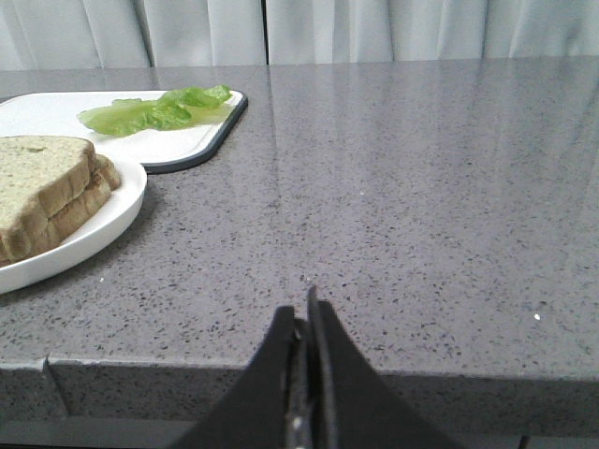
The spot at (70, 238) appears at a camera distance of 11.4 inches.
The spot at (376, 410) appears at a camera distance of 2.7 inches.
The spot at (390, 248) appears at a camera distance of 10.7 inches.
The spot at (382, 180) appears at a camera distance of 14.0 inches.
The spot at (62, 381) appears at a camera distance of 8.2 inches.
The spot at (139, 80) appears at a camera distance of 27.0 inches.
